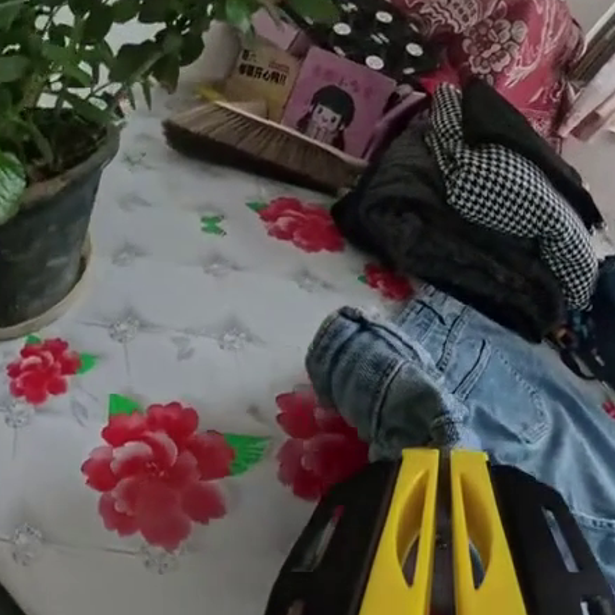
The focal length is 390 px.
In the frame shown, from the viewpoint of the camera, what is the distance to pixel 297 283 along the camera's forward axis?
58.3cm

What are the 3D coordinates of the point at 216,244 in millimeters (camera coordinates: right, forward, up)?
(-135, 604, 96)

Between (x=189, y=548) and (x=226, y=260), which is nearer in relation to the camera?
(x=189, y=548)

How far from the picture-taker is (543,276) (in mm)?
612

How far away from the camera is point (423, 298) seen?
623 millimetres

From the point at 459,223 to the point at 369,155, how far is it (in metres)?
0.36

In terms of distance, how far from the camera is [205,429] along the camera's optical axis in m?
0.39

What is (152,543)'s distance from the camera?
29.6cm

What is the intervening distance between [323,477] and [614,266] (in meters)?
0.64

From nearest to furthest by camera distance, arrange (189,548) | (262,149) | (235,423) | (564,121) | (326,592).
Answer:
(326,592) → (189,548) → (235,423) → (262,149) → (564,121)

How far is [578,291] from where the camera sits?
23.85 inches

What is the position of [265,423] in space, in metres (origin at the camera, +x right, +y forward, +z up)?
(-0.048, 0.410, -0.117)

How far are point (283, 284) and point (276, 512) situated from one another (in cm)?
31.9

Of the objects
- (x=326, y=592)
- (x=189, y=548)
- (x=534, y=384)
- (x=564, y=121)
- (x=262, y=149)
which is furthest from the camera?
(x=564, y=121)

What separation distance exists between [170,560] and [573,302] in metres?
0.74

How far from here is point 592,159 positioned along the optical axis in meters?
1.55

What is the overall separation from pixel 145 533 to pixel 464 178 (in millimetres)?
564

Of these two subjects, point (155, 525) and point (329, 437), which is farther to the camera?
point (329, 437)

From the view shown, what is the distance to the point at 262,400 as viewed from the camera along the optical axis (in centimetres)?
43.2

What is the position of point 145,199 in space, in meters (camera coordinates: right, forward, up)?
(-0.271, 0.654, 0.187)

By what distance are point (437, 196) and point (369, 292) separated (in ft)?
0.61

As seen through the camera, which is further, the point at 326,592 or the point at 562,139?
the point at 562,139

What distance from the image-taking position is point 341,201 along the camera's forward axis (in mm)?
705
